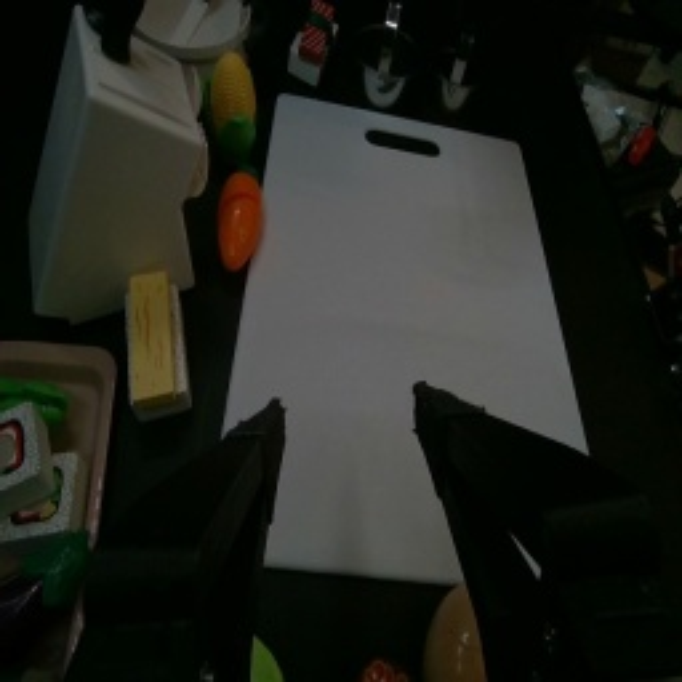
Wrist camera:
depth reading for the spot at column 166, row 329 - 0.285 m
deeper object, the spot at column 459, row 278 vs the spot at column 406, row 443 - the spot at column 459, row 278
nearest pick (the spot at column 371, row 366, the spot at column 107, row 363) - the spot at column 107, row 363
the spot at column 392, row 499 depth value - 0.293 m
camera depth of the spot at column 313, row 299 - 0.352 m
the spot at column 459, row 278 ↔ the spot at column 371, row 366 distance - 0.115 m
